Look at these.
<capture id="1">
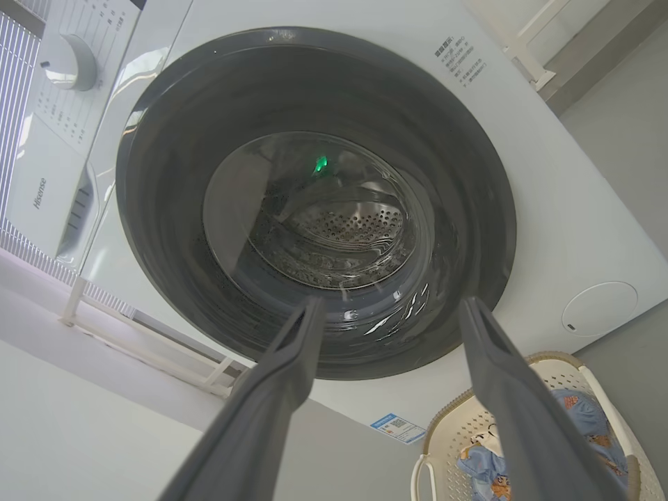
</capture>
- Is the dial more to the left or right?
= left
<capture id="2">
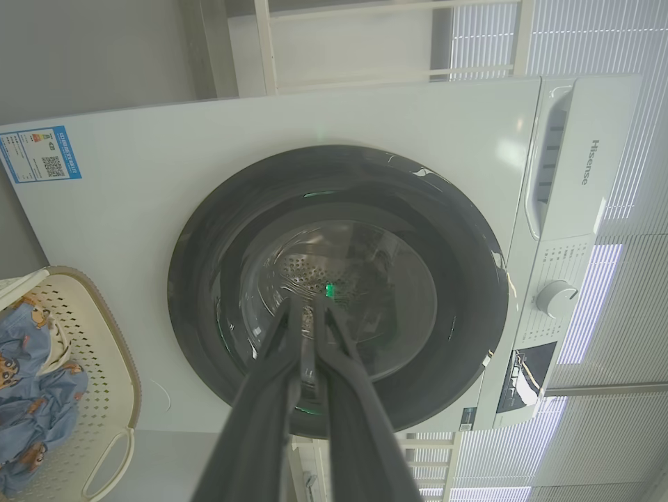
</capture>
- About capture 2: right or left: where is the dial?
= right
